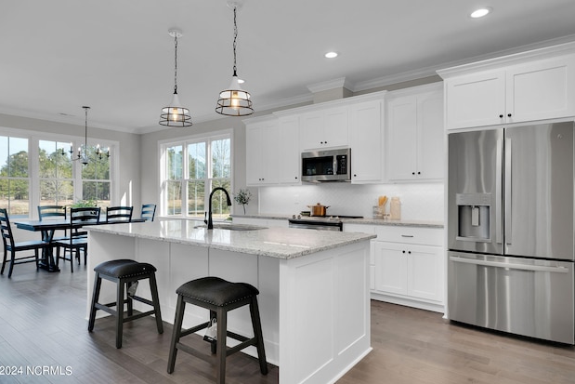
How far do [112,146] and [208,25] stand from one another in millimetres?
5657

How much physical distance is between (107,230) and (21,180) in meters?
4.78

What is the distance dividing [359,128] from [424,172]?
3.17 feet

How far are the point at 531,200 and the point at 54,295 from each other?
5.12 metres

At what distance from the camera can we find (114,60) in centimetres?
400

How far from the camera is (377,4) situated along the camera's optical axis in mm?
2813

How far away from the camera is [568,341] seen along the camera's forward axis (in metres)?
2.85

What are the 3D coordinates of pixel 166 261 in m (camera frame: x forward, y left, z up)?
(3.32, 1.14, -0.66)

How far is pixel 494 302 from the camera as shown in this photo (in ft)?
10.3

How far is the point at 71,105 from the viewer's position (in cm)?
600

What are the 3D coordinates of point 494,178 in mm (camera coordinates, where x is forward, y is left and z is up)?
(3153, -1854, 116)

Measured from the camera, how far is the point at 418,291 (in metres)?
3.79

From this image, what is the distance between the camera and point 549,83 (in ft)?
9.79

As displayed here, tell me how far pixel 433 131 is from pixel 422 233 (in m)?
1.17

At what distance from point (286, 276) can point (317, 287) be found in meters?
0.32

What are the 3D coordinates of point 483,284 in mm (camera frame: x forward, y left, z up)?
(3215, -1786, -846)

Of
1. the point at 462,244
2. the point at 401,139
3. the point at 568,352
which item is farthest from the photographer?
the point at 401,139

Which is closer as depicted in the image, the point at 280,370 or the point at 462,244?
the point at 280,370

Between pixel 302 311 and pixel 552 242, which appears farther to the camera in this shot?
pixel 552 242

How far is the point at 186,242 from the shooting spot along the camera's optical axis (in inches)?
92.5

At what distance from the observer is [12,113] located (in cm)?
625

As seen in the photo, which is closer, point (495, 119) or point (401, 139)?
point (495, 119)

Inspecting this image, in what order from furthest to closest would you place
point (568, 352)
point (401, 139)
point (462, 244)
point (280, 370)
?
point (401, 139) > point (462, 244) > point (568, 352) > point (280, 370)
